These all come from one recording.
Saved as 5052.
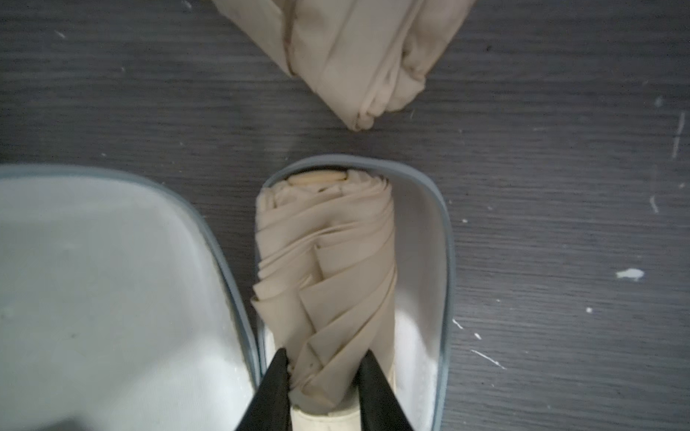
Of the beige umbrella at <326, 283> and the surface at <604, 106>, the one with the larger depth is the surface at <604, 106>.
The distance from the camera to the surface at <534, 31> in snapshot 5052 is ninety-six millimetres.
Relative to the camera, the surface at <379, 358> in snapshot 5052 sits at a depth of eighty-three millimetres.
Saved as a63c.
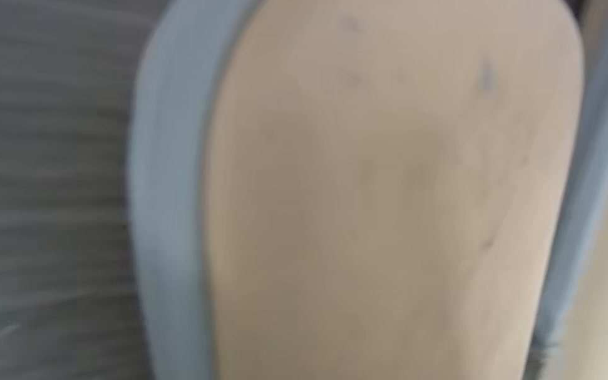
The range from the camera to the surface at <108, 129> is seventy-five millimetres.
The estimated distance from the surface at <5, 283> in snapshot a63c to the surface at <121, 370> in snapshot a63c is twenty-five millimetres.
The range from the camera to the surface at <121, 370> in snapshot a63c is eighty-four millimetres.
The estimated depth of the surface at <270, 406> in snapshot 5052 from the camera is sixty-five millimetres.
